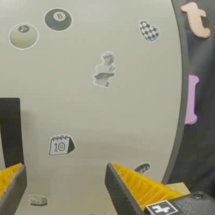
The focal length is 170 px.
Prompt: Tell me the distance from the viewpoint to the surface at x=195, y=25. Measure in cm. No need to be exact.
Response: About 78 cm.

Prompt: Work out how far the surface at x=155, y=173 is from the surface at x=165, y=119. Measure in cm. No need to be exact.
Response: About 13 cm.

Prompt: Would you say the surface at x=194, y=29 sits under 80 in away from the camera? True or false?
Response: True.

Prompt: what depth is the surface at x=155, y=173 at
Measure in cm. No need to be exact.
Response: About 32 cm.

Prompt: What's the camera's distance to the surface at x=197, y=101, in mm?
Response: About 853 mm.

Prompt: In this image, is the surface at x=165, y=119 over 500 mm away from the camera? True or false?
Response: False.

